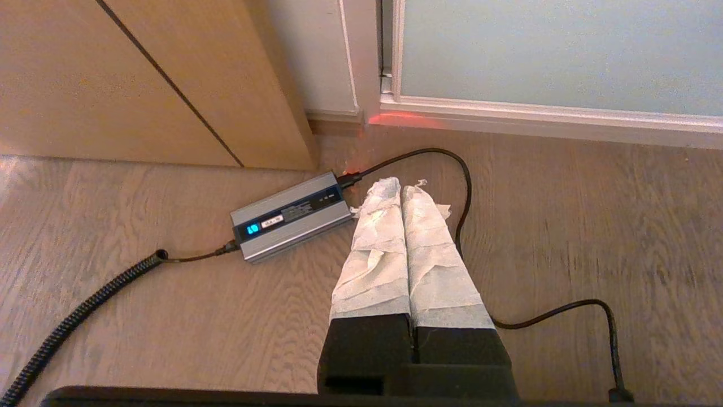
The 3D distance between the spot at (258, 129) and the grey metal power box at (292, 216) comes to 177 millimeters.
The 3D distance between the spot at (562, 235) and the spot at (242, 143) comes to 648 millimeters.
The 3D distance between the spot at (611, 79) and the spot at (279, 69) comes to 572 millimeters.
